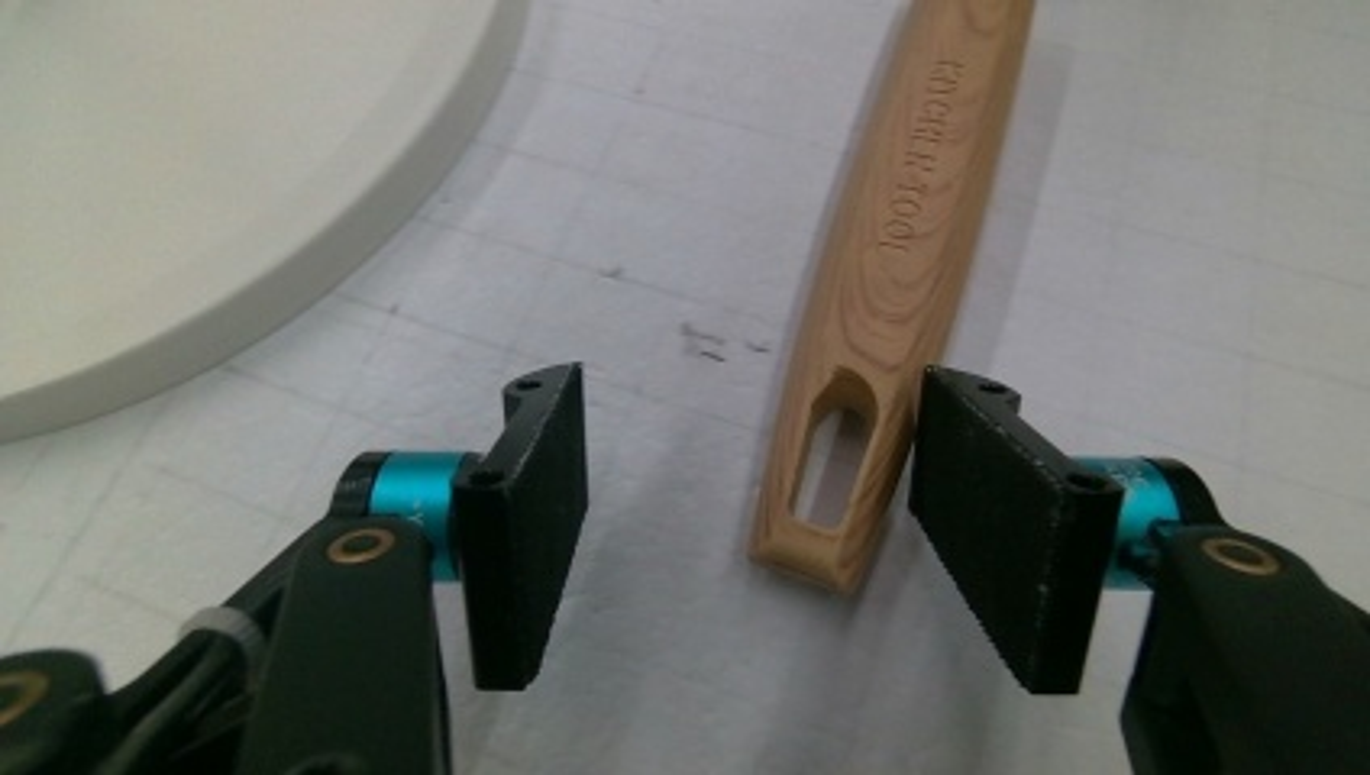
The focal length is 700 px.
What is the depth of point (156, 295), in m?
0.12
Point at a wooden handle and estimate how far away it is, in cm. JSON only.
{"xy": [909, 208], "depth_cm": 11.0}
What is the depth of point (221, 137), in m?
0.13
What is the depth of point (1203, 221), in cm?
12.8
